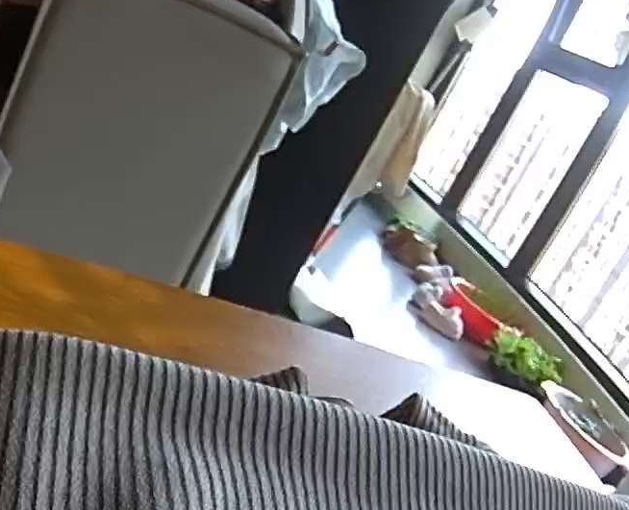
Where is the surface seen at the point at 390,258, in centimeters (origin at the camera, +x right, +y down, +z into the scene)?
(32.2, 1.0, 304.7)

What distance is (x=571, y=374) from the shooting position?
7.868 ft

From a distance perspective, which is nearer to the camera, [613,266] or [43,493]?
[43,493]

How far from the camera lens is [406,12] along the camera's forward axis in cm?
121.9

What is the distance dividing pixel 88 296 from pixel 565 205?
2817mm

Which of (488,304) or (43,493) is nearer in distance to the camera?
(43,493)

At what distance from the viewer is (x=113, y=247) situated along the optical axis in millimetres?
687

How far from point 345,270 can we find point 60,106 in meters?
1.969

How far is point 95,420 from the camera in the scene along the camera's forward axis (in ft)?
0.512

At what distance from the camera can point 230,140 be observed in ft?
2.231

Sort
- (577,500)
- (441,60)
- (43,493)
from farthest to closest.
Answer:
(441,60) → (577,500) → (43,493)

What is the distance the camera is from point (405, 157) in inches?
65.87

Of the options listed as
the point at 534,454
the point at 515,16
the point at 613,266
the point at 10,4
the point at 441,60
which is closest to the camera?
the point at 534,454

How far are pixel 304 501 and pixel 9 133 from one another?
545 millimetres

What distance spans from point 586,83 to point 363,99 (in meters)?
2.052

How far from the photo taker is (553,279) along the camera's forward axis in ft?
9.319

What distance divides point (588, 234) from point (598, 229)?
0.190 ft

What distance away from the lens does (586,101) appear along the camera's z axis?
9.634 ft

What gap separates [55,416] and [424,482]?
104 mm

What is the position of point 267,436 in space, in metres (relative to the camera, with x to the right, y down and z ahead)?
(-0.011, 0.046, 0.178)

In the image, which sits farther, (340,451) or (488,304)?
(488,304)

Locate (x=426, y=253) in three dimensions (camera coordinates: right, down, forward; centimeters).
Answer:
(47.5, -1.8, 305.1)

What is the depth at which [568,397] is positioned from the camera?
2150 mm
